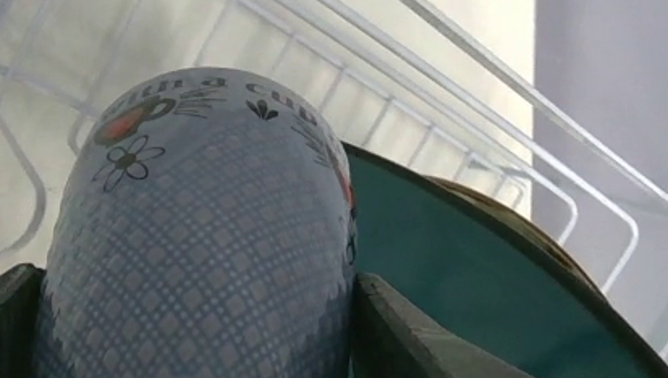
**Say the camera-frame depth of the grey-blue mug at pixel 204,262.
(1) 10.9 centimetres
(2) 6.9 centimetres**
(1)

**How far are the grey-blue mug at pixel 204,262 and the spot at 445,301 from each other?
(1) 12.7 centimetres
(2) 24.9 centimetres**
(1)

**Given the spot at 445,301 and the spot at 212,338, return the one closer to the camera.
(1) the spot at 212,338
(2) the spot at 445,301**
(1)

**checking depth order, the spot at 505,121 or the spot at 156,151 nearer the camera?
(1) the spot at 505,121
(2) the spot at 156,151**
(2)

